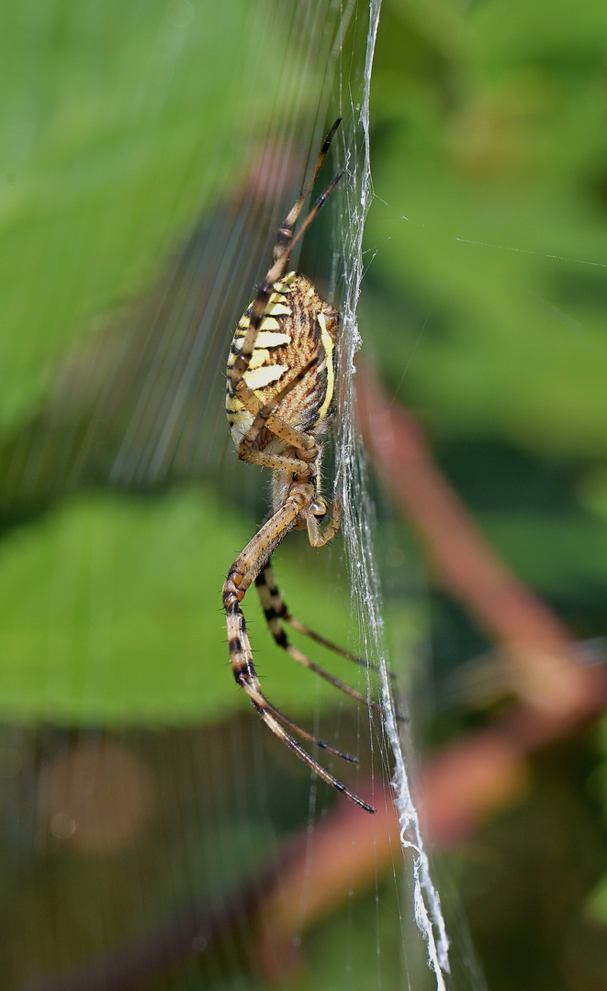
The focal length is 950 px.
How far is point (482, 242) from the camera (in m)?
0.070
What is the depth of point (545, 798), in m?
0.071
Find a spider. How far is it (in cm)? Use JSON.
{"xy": [283, 445], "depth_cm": 6.1}
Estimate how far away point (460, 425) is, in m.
0.078
